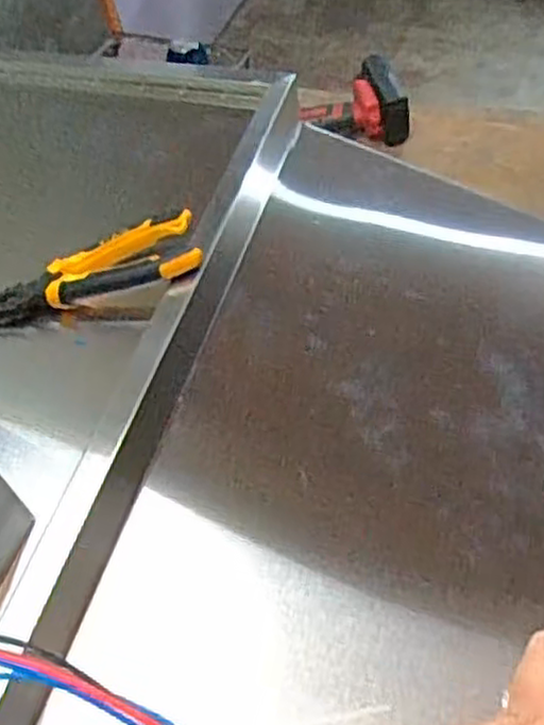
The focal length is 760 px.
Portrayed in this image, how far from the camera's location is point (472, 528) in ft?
1.74

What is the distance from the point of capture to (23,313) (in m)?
0.52

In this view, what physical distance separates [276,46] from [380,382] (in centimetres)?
179.3

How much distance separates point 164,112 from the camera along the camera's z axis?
0.67m

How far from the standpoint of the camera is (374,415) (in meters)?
0.54

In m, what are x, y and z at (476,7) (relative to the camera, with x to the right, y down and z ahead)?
(0.612, -1.053, 2.167)

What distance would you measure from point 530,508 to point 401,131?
527 mm

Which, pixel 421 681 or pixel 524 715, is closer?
pixel 524 715

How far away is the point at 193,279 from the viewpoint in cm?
50.9

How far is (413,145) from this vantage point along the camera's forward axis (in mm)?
913

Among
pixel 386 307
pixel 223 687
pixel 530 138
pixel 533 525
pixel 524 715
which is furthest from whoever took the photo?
pixel 530 138

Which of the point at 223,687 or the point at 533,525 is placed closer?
the point at 223,687

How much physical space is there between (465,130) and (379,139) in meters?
0.11

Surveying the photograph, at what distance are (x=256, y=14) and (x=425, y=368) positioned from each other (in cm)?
215.2

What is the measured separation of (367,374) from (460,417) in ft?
0.24

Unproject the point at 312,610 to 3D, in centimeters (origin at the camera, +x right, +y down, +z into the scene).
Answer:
(2.4, 14.3, 47.4)

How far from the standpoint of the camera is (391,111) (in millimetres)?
885

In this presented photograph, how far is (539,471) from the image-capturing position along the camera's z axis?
1.794ft

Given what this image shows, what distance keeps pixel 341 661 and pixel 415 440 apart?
151 mm

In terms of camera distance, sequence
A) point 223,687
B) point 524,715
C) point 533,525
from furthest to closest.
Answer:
point 533,525 > point 223,687 > point 524,715

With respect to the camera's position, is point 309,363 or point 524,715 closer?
point 524,715

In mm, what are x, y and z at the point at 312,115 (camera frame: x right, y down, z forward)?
(51, -306, 913)

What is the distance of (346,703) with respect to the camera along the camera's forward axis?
45.7 cm
